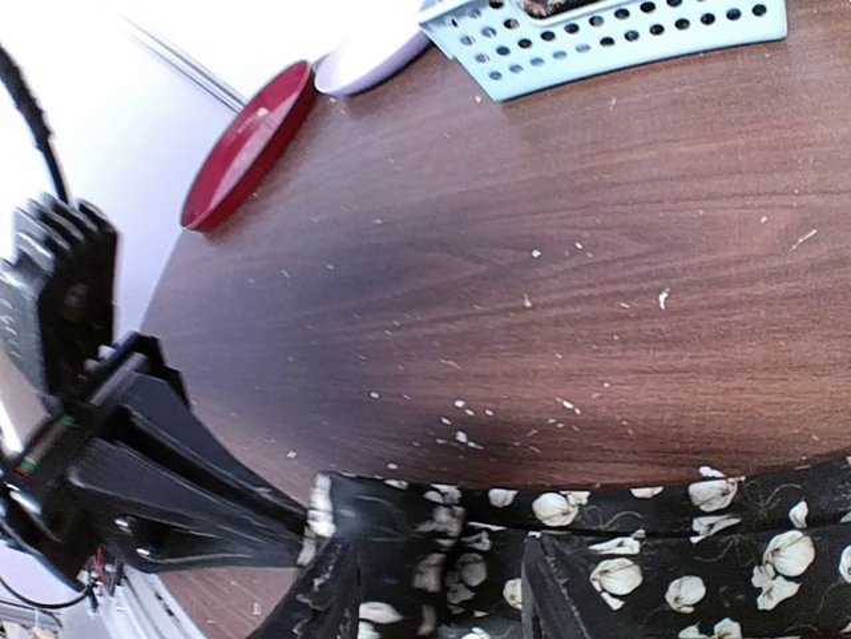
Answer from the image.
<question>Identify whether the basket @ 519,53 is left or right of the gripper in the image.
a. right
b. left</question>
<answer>a</answer>
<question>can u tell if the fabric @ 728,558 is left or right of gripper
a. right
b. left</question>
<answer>a</answer>
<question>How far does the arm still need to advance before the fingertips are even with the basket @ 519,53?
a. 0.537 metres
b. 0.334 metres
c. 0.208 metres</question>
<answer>c</answer>
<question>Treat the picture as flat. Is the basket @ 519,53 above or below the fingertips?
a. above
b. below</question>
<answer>a</answer>
